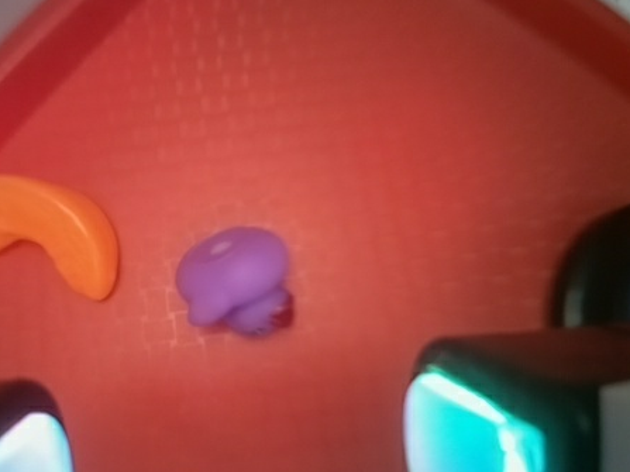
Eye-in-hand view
Now determine: the surface at (375, 131) or the surface at (164, 295), which is farther from the camera? the surface at (375, 131)
What is the direct line distance between the surface at (281, 134) and the surface at (4, 338)? Report lengths in millimeters. 106 mm
In terms of distance from the camera, does the surface at (575, 48) exceed the surface at (4, 338)? yes
Depth order question: does the surface at (281, 134) come after the surface at (207, 445) going away from the camera? yes
